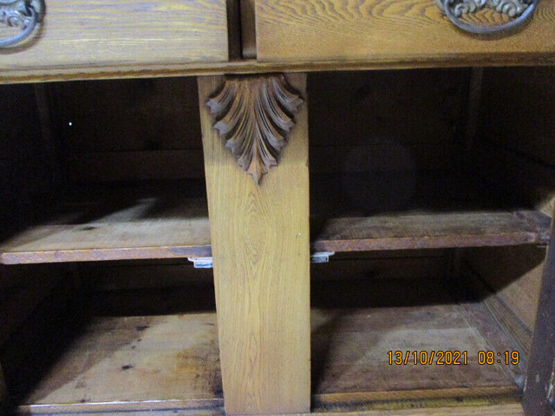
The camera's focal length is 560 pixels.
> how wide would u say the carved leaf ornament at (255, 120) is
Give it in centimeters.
14.0 centimeters
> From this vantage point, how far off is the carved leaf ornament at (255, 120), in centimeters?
75.0 centimeters
